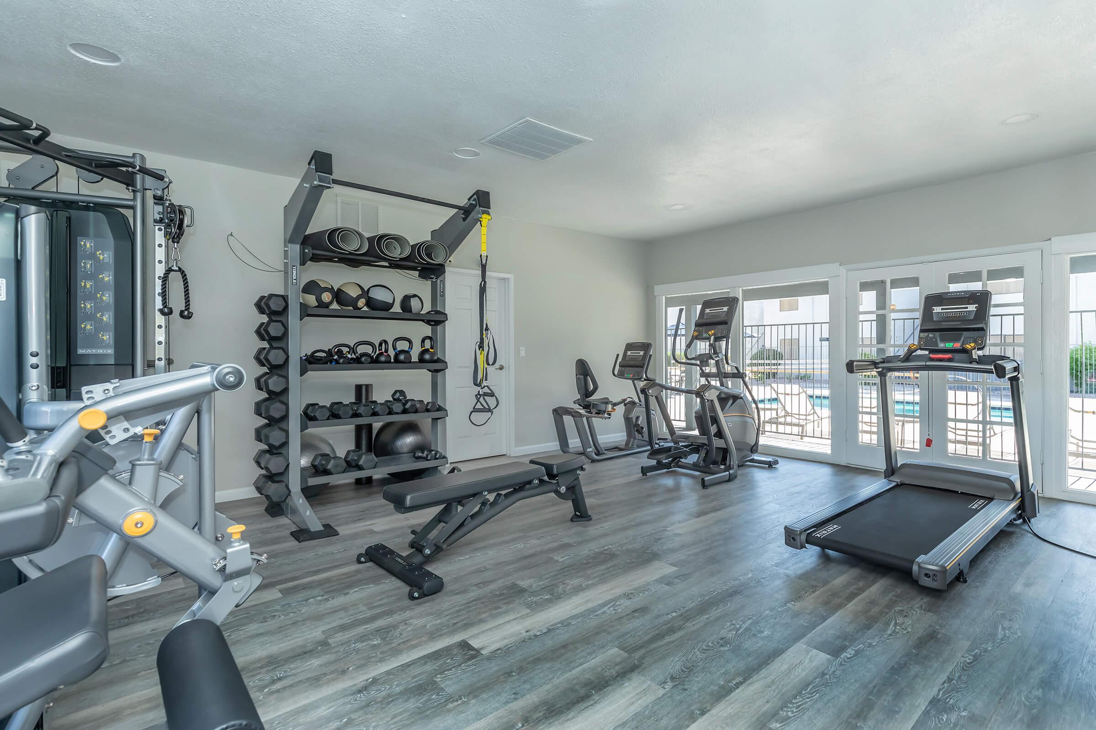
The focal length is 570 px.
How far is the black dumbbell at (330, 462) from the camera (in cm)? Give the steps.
Endpoints: (311, 461), (346, 467)
Physical size ~ 25.0 cm
Size in the image = sqrt((346 - 311)**2 + (467 - 461)**2) = 36 px
Distance from the camera = focal length * physical size / size in the image = 570 * 25.0 / 36 = 395.8 cm
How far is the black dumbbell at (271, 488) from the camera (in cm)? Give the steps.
Endpoints: (254, 481), (288, 495)
Physical size ~ 24.6 cm
Size in the image = sqrt((288 - 254)**2 + (495 - 481)**2) = 37 px
Distance from the camera = focal length * physical size / size in the image = 570 * 24.6 / 37 = 379.0 cm
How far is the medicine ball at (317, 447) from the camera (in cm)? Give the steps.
Endpoints: (308, 431), (308, 468)
Physical size ~ 28.9 cm
Size in the image = 468 - 431 = 37 px
Distance from the camera = focal length * physical size / size in the image = 570 * 28.9 / 37 = 445.2 cm
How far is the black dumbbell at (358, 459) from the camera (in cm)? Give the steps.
Endpoints: (344, 456), (377, 463)
Physical size ~ 25.2 cm
Size in the image = sqrt((377 - 344)**2 + (463 - 456)**2) = 34 px
Distance from the camera = focal length * physical size / size in the image = 570 * 25.2 / 34 = 422.5 cm
